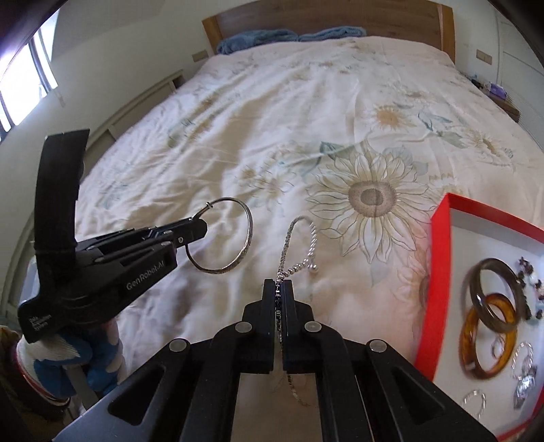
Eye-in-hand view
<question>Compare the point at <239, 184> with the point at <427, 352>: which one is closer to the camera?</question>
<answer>That would be the point at <427, 352>.</answer>
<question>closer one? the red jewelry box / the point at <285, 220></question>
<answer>It looks like the red jewelry box is nearer.</answer>
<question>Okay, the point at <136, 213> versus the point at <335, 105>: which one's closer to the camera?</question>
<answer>The point at <136, 213>, I think.</answer>
